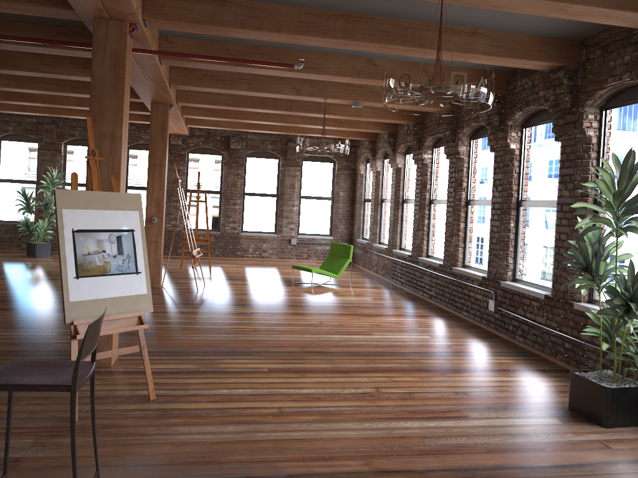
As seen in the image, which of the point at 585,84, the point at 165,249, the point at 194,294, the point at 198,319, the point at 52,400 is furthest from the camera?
the point at 165,249

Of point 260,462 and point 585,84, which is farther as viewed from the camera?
point 585,84

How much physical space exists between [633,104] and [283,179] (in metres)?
10.0

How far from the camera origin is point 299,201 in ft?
48.2

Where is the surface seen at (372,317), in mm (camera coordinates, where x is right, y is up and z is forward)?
(756, -1463, 7741)

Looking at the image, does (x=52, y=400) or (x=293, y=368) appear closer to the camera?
(x=52, y=400)

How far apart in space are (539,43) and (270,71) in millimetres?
3021

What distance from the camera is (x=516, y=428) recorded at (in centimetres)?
402

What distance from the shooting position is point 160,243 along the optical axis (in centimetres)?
924

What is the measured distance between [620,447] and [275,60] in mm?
5137

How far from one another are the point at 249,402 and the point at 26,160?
11.7 meters

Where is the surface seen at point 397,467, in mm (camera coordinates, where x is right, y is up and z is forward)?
(475, -1529, 3325)

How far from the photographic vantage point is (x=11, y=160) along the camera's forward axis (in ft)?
44.0

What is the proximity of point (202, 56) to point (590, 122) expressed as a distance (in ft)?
13.3

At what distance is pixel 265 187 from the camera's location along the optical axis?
1456 centimetres

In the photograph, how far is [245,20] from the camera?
5.07m

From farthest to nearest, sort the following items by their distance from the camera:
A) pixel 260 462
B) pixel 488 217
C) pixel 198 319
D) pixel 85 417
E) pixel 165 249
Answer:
pixel 165 249 → pixel 488 217 → pixel 198 319 → pixel 85 417 → pixel 260 462

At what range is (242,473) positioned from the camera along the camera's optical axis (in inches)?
124

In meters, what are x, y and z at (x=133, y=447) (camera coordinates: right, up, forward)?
(-1.15, -1.44, 3.40)

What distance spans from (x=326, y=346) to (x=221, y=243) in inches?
338

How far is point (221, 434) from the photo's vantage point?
12.0ft

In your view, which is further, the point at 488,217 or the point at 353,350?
the point at 488,217

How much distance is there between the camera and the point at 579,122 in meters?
5.65
